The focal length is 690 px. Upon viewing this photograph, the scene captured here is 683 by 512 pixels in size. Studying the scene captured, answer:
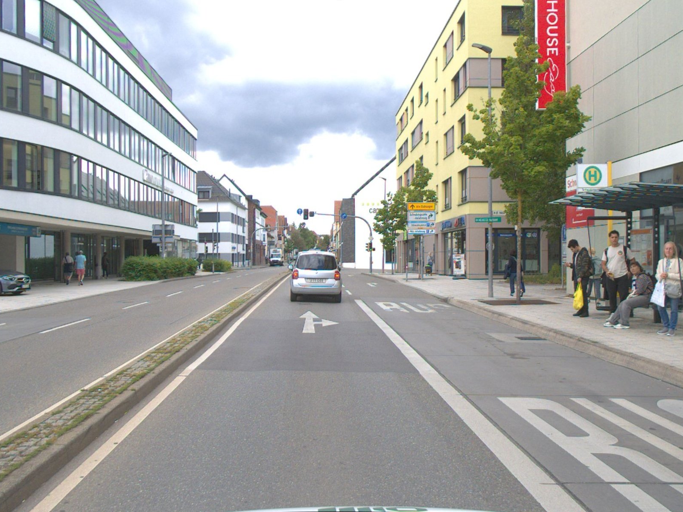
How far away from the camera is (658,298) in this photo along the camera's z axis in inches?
475

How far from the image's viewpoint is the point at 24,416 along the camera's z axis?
21.2 ft

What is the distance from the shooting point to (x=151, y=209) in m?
57.6

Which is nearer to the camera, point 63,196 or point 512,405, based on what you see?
point 512,405

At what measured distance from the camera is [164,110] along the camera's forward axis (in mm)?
62474

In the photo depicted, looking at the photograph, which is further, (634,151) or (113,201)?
(113,201)

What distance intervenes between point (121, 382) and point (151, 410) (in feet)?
3.19

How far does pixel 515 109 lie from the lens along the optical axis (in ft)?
64.3

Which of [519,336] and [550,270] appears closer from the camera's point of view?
[519,336]

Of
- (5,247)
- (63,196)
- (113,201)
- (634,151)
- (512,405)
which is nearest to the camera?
(512,405)

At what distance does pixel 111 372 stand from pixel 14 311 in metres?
13.4

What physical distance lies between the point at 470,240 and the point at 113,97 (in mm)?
25478

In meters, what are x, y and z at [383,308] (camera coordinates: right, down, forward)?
(1.21, 1.44, 19.85)

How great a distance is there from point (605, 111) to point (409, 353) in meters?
13.3

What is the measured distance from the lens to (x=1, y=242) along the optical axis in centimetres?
3434

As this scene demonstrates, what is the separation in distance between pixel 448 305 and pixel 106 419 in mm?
16815

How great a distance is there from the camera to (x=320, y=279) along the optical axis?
2119cm

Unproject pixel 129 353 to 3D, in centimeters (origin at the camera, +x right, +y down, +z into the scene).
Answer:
(-324, 143, 1055)

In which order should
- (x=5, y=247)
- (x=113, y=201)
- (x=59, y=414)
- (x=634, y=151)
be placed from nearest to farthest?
(x=59, y=414) < (x=634, y=151) < (x=5, y=247) < (x=113, y=201)

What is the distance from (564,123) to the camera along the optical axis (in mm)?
18699

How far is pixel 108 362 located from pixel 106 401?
11.1 ft

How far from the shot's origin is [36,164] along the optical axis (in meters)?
40.2

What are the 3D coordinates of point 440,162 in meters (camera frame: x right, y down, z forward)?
(6.89, -6.21, 47.96)
